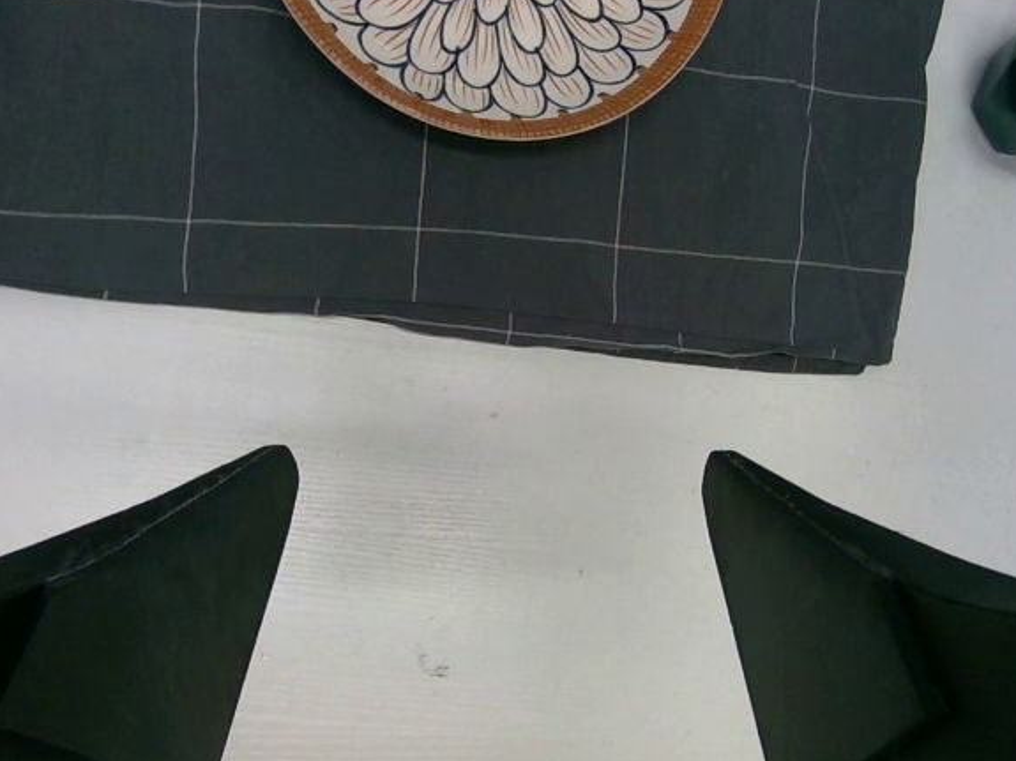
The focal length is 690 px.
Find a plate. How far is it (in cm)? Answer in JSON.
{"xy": [506, 45], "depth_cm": 30.7}
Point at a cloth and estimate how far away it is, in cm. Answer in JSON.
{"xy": [168, 150], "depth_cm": 28.6}
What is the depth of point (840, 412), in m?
0.37
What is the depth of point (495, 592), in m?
0.34
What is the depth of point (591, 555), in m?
0.35
